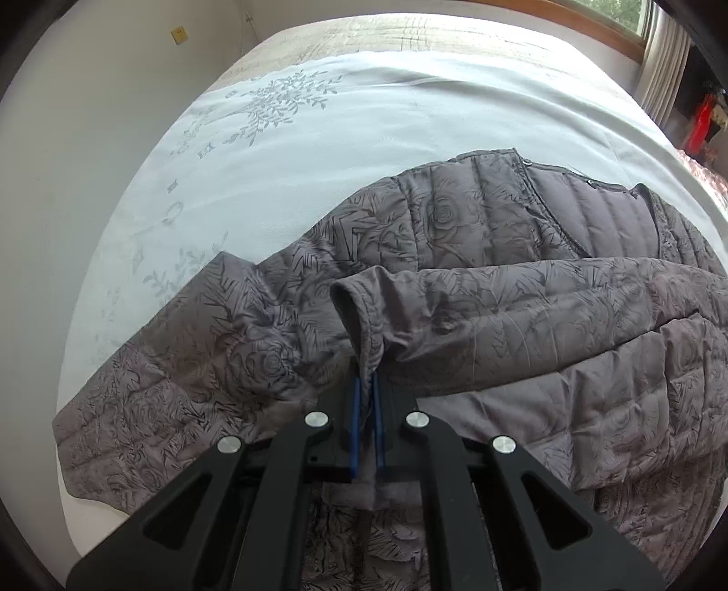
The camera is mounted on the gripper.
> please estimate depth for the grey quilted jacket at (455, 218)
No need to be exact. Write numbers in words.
Seventeen centimetres
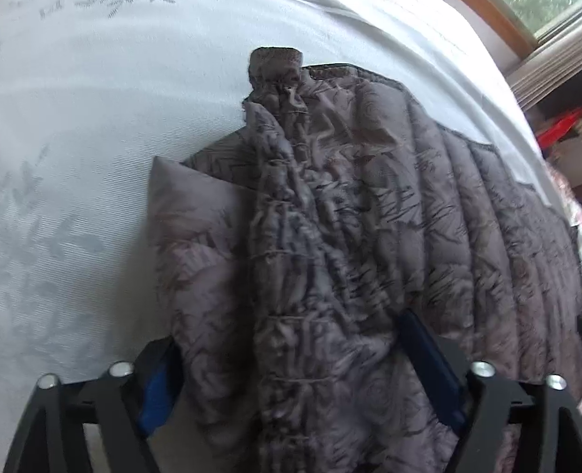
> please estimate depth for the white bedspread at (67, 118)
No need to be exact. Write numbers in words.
Eleven centimetres
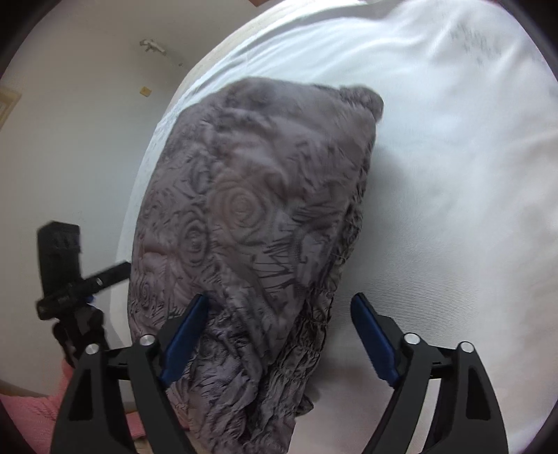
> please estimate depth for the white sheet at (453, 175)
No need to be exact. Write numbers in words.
Eleven centimetres
